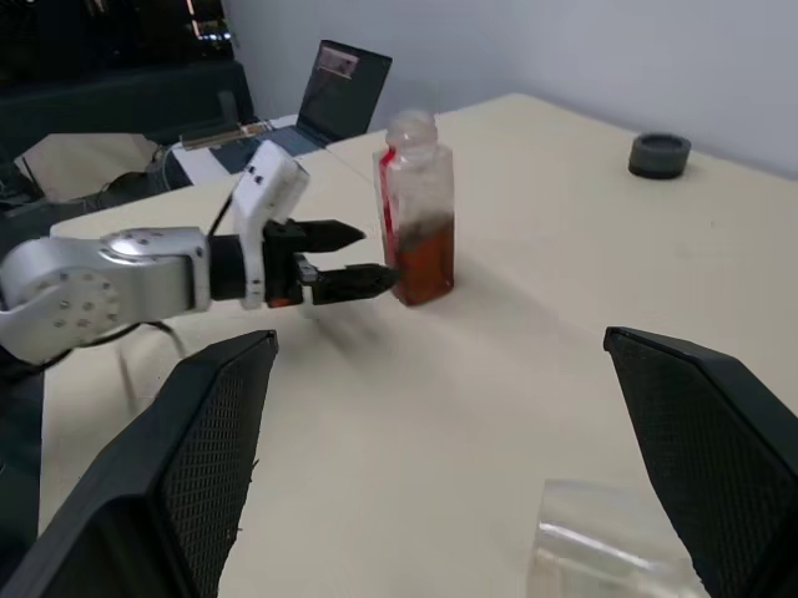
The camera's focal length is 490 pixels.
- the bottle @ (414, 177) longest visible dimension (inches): 6.1
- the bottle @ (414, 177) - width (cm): 5.8
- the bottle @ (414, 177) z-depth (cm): 35.3
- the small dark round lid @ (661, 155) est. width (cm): 6.0
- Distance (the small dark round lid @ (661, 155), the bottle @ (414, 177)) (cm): 36.0
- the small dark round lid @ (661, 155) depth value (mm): 551
